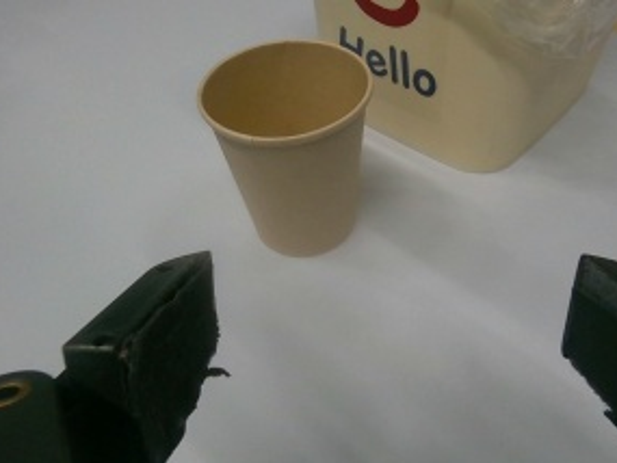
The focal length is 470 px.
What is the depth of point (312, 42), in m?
0.212
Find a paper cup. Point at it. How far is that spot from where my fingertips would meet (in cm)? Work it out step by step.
Where the fingertips would meet: at (380, 295), depth: about 11.2 cm
Paper cup: at (284, 94), depth: about 23.0 cm
Forward = object depth - fingertip depth = 23.0 - 11.2 = 11.8 cm
Right of the fingertips: about -3.7 cm
Down from the fingertips: about -9.0 cm
Straight-line distance = sqrt(forward^2 + right^2 + down^2) = sqrt(11.8^2 + (-3.7)^2 + (-9.0)^2) = 15.3 cm
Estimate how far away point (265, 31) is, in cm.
38.9
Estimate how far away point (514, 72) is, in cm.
21.7
